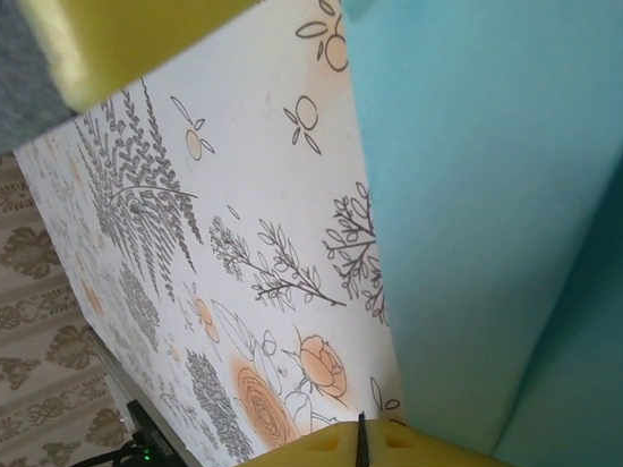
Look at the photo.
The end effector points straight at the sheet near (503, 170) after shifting 16 mm to the right and 61 mm up.
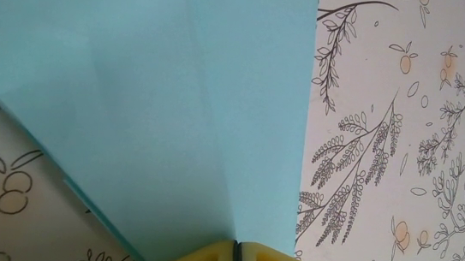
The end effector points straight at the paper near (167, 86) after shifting 17 mm to the left and 48 mm up.
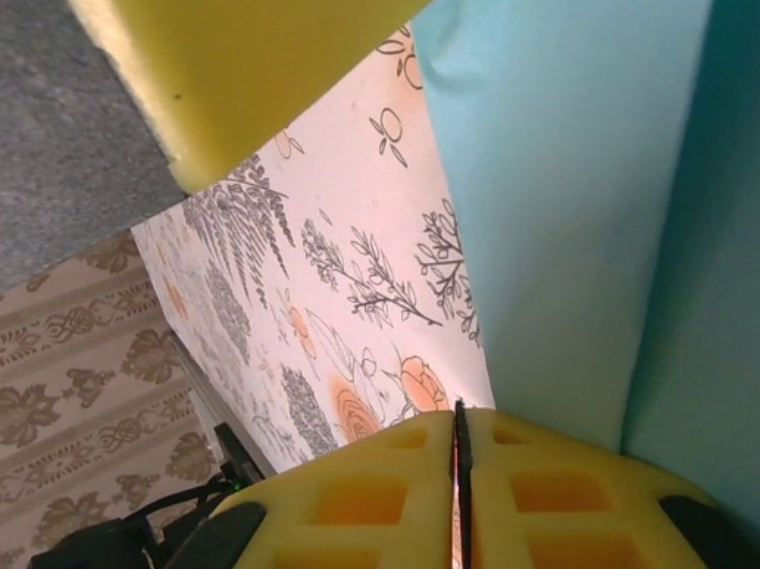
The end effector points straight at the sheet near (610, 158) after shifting 15 mm to the right and 52 mm up.
